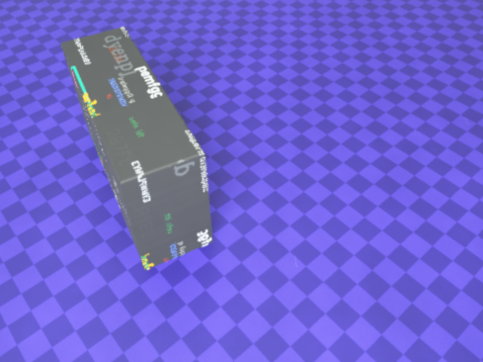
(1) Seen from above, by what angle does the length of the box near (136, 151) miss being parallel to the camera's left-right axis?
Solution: 63°
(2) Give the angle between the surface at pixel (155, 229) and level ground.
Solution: 90°
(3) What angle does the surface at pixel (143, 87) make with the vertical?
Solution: 90°
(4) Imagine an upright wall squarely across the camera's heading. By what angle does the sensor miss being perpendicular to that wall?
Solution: 41°
